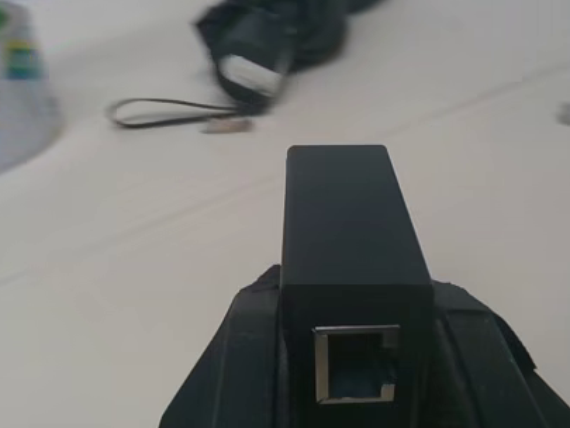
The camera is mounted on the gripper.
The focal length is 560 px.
Taking depth into account, what's the distance between the small black box at x=349, y=233 and the spot at pixel x=266, y=96?
1. 36.0 in
2. 10.3 in
3. 19.2 in
2
Less than 1.8 in from the camera: is that where the small black box at x=349, y=233 is?
1. Yes
2. No
2
Distance of the spot at pixel x=384, y=173 from the lens?
1. 8.1 in
2. 5.6 in
3. 3.8 in
4. 2.6 in
3
How far into the scene is the spot at pixel x=380, y=401, counting from the camera?
1. 4.2 in
2. 2.9 in
2
Could you work out the distance between the spot at pixel x=380, y=401 and the spot at pixel x=342, y=255? I need it in inches.
0.8 in
Let me know how far beyond the spot at pixel x=277, y=334 the spot at pixel x=33, y=151 sits along the viewing direction.
1. 9.1 in
2. 6.4 in
1
Need depth of the spot at pixel x=342, y=255 from the camera.
1. 4.8 in
2. 2.9 in
2
